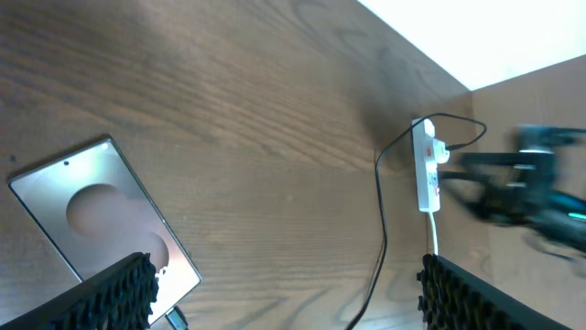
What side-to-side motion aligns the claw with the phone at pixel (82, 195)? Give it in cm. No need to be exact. left by 18 cm
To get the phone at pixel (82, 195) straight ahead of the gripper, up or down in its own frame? down
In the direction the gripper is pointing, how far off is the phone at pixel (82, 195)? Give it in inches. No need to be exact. 5 in
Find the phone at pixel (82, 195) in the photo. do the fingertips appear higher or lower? lower
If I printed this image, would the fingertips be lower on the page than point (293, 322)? no
